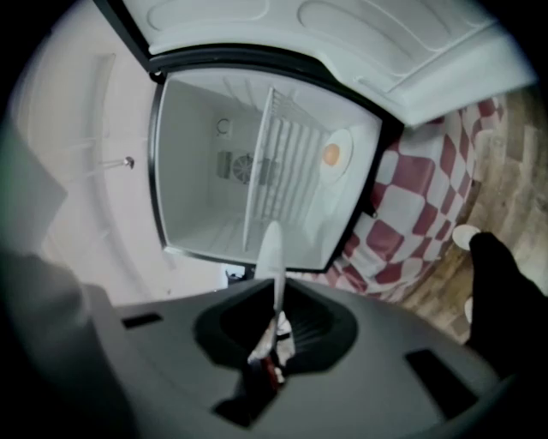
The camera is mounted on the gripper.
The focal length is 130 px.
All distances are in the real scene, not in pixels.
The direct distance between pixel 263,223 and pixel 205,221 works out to 7.5 inches.
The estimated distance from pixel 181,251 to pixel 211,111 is 15.5 inches.
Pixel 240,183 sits 16.3 inches from the camera.
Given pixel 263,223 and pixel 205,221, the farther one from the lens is pixel 263,223.
